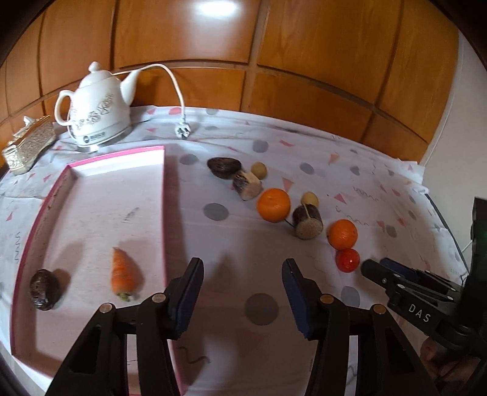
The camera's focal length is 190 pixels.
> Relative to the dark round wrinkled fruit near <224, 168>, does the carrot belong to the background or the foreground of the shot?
the foreground
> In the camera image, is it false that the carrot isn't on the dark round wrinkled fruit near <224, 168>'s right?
no
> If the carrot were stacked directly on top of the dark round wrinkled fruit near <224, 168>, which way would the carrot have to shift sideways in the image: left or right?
right
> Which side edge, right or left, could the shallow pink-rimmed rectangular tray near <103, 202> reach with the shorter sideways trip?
left
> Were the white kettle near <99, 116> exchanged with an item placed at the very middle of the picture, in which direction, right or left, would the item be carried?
left
